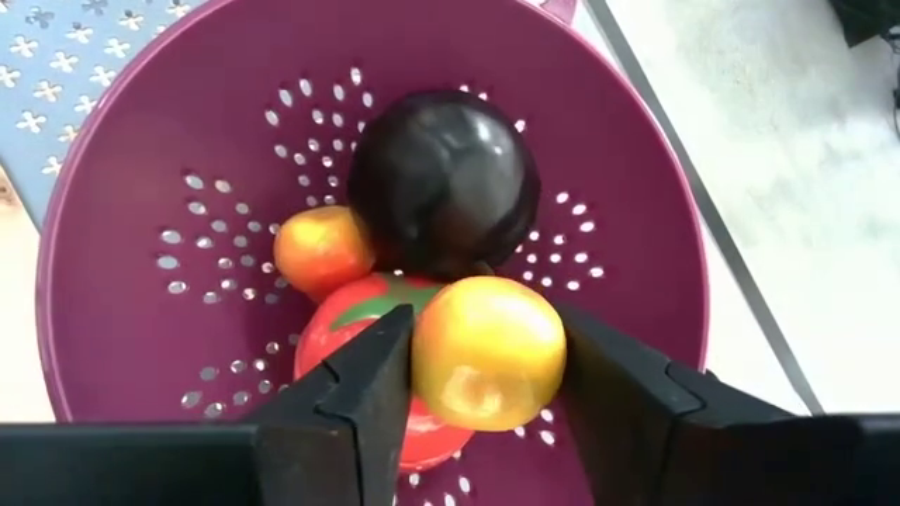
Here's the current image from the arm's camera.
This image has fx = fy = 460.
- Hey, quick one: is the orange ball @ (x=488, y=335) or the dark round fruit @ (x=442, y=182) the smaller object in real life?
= orange ball
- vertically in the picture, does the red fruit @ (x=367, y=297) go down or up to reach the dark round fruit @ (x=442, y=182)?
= up
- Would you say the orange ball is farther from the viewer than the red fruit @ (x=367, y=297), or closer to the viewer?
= closer
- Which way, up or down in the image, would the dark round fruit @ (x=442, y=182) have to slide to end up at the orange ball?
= down
